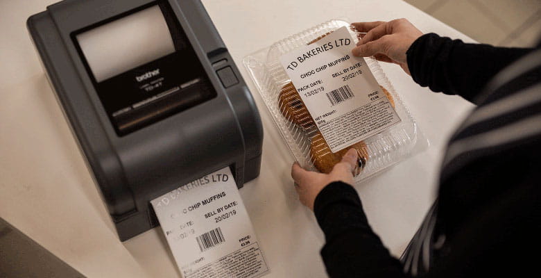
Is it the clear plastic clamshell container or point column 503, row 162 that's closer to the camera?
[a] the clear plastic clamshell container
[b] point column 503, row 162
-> b
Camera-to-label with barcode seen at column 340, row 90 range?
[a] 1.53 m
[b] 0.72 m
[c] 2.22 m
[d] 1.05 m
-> d
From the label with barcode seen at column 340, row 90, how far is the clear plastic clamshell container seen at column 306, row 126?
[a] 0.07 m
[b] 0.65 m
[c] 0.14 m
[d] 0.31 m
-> a
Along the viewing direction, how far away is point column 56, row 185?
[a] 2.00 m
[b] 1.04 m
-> b
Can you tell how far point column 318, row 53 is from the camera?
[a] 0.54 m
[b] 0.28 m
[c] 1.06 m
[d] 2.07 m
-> c
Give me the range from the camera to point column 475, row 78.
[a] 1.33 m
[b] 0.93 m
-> b
